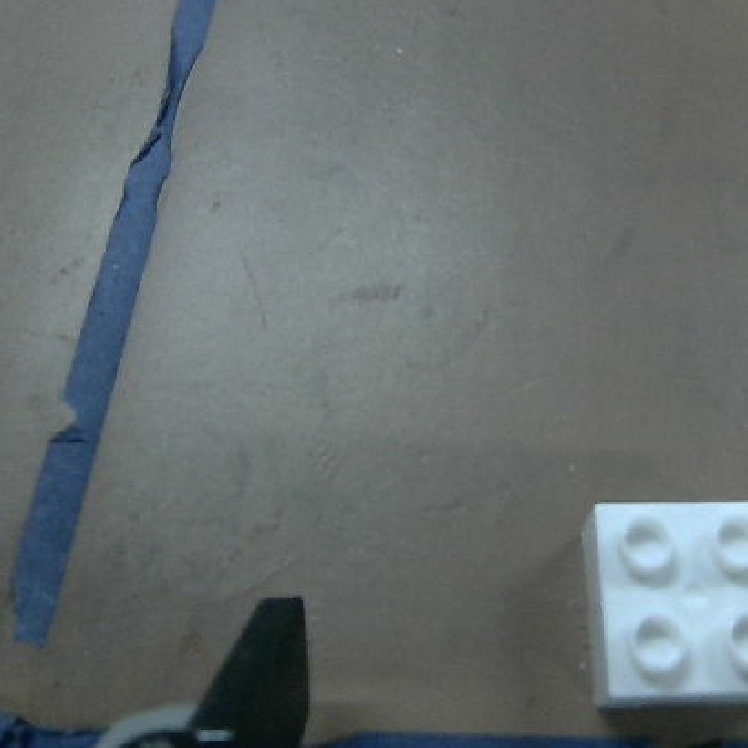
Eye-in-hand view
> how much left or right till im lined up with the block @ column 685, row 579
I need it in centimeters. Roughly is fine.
That's 2 cm right.
